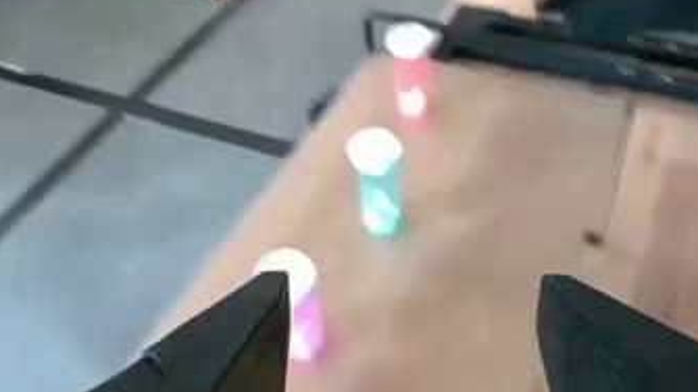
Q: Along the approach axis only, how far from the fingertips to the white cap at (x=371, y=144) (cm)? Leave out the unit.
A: 25.9
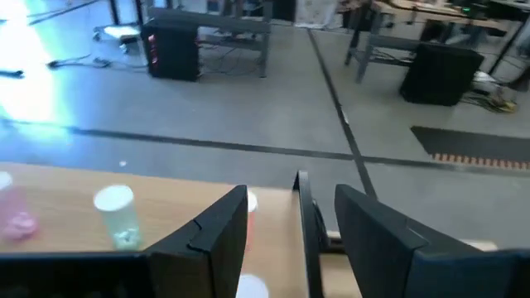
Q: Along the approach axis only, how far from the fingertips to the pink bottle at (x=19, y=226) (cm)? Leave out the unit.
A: 9.7
